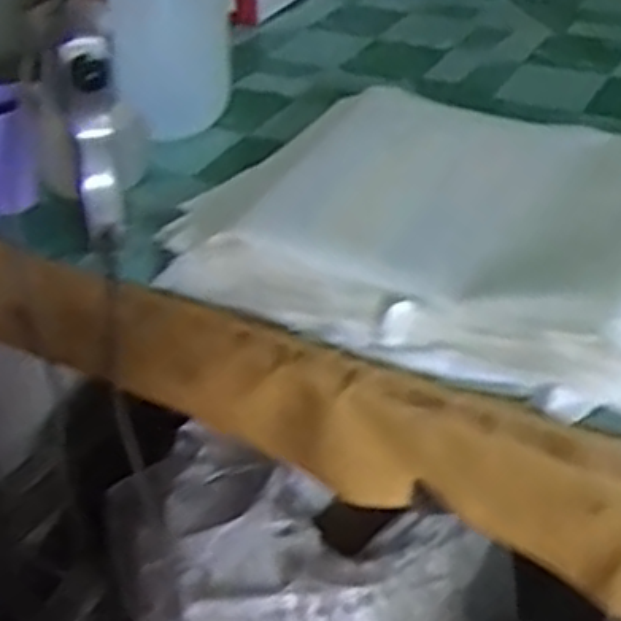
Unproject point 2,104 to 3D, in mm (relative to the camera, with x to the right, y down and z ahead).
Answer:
(-277, -186, 875)

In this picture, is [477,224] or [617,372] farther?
[477,224]

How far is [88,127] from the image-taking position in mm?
794

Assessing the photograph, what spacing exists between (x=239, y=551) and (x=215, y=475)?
10.4cm

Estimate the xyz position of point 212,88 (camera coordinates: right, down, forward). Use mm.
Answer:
(-100, -226, 991)

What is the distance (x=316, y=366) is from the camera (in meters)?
0.719

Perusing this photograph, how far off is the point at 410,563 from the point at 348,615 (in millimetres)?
87

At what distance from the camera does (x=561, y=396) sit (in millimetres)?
656

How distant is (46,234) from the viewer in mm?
926

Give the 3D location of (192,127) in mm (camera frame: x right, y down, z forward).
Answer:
(-118, -184, 983)

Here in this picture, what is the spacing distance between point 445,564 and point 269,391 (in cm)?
41.4

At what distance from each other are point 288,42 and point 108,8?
1.685 feet

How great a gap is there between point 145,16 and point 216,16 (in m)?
0.122

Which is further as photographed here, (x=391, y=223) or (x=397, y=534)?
(x=397, y=534)

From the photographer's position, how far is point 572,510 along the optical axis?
65.6cm

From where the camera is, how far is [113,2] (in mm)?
828

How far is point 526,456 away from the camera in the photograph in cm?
65.7

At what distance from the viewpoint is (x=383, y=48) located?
1183mm

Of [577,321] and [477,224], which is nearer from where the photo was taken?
[577,321]

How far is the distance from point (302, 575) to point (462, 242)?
1.455 feet

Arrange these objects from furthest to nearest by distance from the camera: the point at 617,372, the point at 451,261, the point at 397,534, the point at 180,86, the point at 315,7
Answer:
the point at 315,7 → the point at 397,534 → the point at 180,86 → the point at 451,261 → the point at 617,372

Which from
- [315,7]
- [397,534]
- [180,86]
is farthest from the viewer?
[315,7]

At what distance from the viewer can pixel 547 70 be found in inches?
43.85
